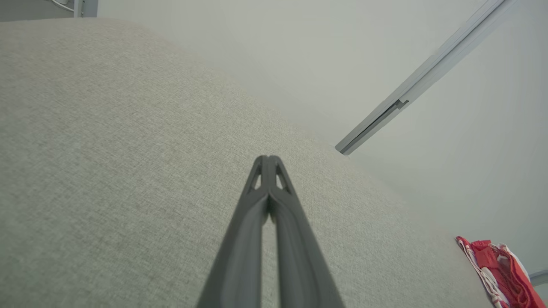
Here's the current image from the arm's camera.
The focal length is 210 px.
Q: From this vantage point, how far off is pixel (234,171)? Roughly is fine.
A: 23 cm
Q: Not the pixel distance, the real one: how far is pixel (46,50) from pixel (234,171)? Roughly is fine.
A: 25 cm
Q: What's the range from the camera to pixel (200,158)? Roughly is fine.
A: 22 cm
